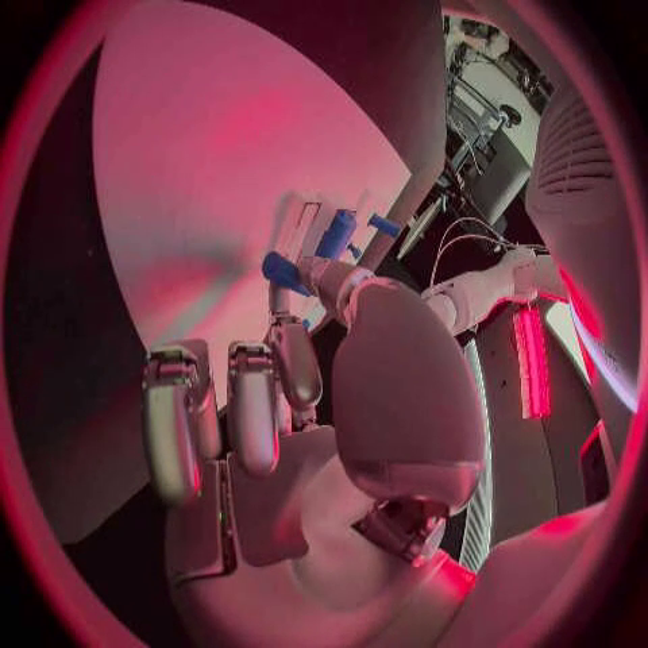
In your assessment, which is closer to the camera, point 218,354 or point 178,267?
point 178,267

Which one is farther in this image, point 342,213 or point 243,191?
point 342,213

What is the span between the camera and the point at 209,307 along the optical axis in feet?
0.401

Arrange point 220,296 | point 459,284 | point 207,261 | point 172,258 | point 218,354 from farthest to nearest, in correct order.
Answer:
1. point 459,284
2. point 218,354
3. point 220,296
4. point 207,261
5. point 172,258

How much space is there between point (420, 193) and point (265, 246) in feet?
1.755

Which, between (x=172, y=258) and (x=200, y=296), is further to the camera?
(x=200, y=296)

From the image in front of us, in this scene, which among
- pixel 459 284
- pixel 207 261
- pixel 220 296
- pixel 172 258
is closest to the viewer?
pixel 172 258

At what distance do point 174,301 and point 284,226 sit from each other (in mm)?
90

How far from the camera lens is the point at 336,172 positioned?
134mm

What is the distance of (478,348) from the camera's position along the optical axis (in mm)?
2329

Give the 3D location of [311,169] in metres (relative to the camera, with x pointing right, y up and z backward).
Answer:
(-0.007, 0.087, -0.113)

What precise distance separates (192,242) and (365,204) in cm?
20.6

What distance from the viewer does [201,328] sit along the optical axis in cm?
12.8

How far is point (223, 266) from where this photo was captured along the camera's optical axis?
0.110 metres

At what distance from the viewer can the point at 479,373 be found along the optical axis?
6.798ft

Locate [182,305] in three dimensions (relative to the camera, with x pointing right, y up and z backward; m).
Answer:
(-0.091, 0.009, -0.099)

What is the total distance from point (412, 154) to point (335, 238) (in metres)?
0.209

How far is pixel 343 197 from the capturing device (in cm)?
16.9

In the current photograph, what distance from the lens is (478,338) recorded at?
95.55 inches

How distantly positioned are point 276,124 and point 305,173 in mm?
42

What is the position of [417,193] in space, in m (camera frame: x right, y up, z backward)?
(0.269, 0.286, -0.416)

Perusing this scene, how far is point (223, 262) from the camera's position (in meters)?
0.108

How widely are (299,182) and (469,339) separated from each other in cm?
373.6
